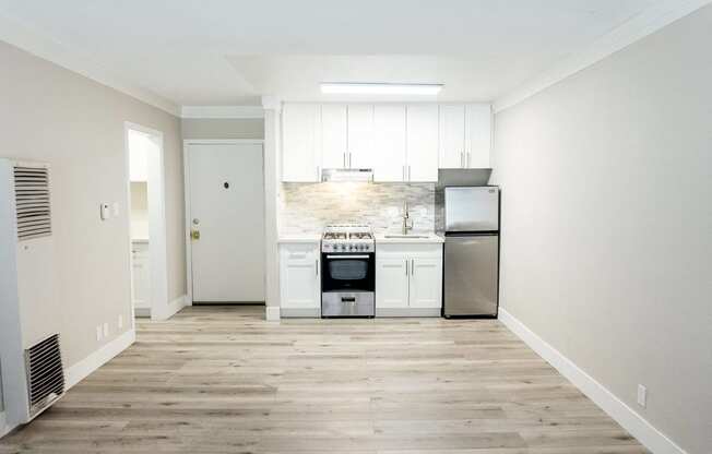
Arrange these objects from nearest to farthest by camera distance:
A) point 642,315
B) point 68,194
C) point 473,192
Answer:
1. point 642,315
2. point 68,194
3. point 473,192

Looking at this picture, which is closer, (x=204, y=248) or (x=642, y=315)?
(x=642, y=315)

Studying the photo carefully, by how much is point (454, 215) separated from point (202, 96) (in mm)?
3072

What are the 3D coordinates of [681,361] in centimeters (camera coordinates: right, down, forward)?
(171, 71, 230)

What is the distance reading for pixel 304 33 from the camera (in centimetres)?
279

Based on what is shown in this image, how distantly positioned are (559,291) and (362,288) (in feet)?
7.29

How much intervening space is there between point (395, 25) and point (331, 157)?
8.48 feet

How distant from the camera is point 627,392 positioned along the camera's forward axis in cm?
274

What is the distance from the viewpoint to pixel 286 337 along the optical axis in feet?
14.6

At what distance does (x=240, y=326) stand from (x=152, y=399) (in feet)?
5.52

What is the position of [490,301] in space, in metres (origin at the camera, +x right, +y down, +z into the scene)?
(1.55, 0.86, 5.05)

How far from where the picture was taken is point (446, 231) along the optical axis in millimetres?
4973

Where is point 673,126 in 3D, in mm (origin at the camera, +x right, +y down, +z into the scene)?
(1693, -539, 2342)

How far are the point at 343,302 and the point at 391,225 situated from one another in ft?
3.97

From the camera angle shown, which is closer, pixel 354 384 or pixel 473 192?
pixel 354 384

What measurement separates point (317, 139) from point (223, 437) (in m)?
3.40

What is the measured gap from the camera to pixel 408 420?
2.84 meters

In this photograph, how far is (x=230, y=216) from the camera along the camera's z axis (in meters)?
5.55

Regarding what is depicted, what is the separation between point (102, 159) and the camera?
372 centimetres

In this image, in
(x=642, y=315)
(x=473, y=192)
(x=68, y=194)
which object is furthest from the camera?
(x=473, y=192)

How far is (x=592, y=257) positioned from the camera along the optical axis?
3102 millimetres

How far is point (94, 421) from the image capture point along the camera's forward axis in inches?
112

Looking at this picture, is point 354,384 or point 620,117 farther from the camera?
point 354,384
